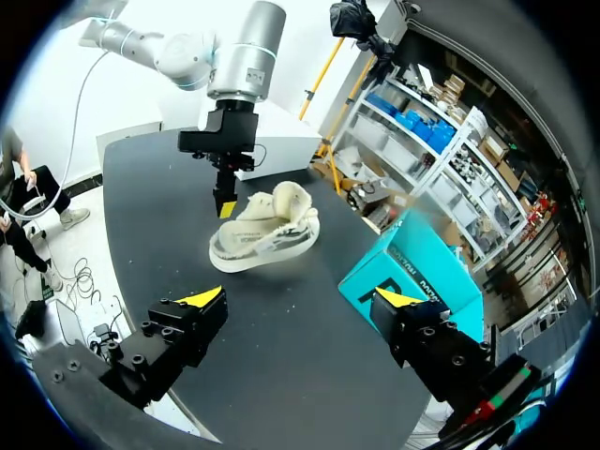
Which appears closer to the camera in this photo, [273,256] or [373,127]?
[273,256]

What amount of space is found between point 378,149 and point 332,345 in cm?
217.4

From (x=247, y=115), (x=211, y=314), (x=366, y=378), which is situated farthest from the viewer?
(x=366, y=378)

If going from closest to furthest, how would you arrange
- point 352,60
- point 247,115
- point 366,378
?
point 247,115 → point 366,378 → point 352,60

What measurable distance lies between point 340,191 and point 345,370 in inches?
77.61

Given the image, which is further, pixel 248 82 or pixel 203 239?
pixel 203 239

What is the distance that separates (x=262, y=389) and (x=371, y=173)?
2349 mm

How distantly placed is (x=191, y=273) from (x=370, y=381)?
1.342 feet

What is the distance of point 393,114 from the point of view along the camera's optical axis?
1870mm

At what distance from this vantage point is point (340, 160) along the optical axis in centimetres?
250.2

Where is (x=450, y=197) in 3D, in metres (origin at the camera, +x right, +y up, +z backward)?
(1.559, 0.265, -1.629)

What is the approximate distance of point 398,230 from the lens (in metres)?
0.555

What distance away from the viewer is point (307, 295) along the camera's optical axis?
0.381m

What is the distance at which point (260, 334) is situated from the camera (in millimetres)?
291

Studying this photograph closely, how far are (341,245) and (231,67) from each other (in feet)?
1.555

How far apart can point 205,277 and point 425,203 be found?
2.221 metres

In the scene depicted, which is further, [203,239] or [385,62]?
[385,62]

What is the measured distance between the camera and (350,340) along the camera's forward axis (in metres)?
0.341

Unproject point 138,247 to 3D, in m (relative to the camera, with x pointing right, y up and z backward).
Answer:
(-0.312, -0.048, -0.283)

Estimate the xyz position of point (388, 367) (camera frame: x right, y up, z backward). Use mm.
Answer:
(192, -318, -319)

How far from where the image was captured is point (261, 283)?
358 mm

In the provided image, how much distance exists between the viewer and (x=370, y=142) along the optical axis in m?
2.032

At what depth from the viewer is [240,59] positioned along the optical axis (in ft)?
0.629
